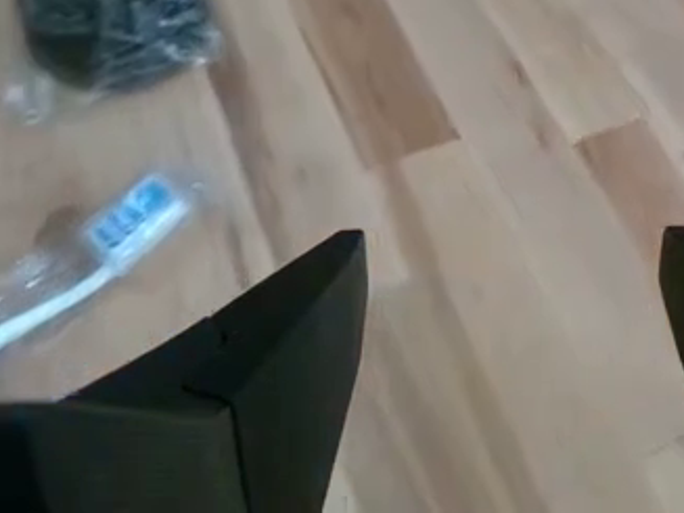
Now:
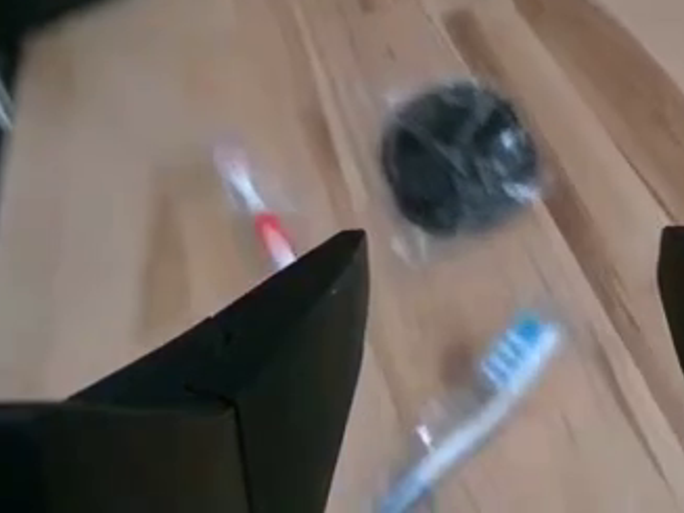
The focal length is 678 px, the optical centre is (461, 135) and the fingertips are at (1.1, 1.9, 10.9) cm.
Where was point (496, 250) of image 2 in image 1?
[137, 110]
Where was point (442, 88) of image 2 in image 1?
out of view
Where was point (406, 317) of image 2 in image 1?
[8, 170]
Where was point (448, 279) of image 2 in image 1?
[71, 134]
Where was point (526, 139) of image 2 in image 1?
out of view
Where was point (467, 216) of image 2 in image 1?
[108, 69]
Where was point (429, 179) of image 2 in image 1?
[72, 20]
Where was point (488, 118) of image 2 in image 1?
out of view
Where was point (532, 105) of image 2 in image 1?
out of view
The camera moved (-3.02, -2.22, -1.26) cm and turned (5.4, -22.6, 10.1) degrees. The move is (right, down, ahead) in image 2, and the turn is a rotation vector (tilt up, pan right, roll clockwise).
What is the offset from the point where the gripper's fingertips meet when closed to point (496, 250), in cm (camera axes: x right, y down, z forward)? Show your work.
In image 1: (137, 110)
Lens distortion: small
Corrected for the turn = (137, 110) rotated by (-5.4, 22.6, -10.1) degrees = (430, 203)
Shift in x = 430 - 496 = -66 px
Pixels from centre = 430 - 461 = -31 px
Depth = (focal length · move right - pixels from centre · move ahead) / shift = (678 · (-3.02) - (-31) · (-1.26)) / (-66) = (-2047.56 - 39.06) / (-66) = -2086.62 / (-66) = 31.6 cm
Right of the camera = (x - centre x) · depth / focal length = (496 - 461) · 31.6 / 678 = 1.6 cm
Down from the camera = (y - centre y) · depth / focal length = (250 - 135) · 31.6 / 678 = 5.4 cm
From the fingertips = (right, down, depth) - fingertips = (1.6, 5.4, 31.6) - (1.1, 1.9, 10.9) = (0.5, 3.5, 20.7) cm
Between the fingers? no
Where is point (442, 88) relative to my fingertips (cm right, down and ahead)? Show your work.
In image 1: out of view, so can't triangulate
Estimated depth ≈ 36.6 cm
Right of the camera = (x - centre x) · depth / focal length = (442 - 461) · 36.6 / 678 = -1.0 cm
Down from the camera = (y - centre y) · depth / focal length = (88 - 135) · 36.6 / 678 = -2.5 cm
From the fingertips = (right, down, depth) - fingertips = (-1.0, -2.5, 36.6) - (1.1, 1.9, 10.9) = (-2.1, -4.4, 25.7) cm
Between the fingers? no
